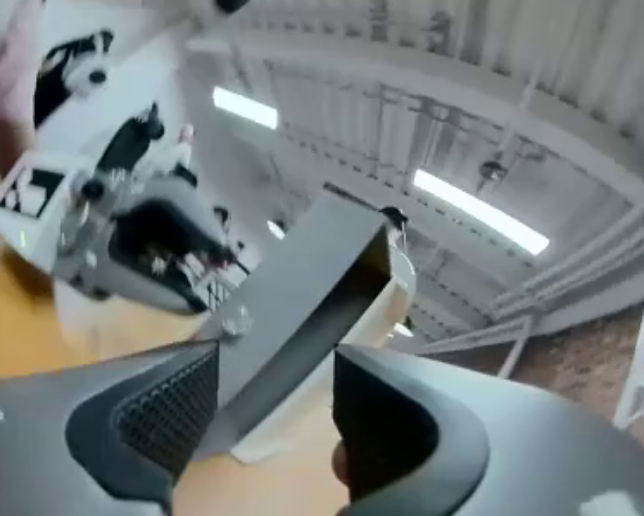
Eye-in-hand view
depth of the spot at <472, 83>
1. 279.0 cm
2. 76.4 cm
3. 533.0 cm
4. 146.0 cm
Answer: 4.
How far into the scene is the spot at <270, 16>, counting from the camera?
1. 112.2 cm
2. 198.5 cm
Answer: 2.
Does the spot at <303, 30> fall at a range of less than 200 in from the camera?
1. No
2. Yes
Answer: 2.
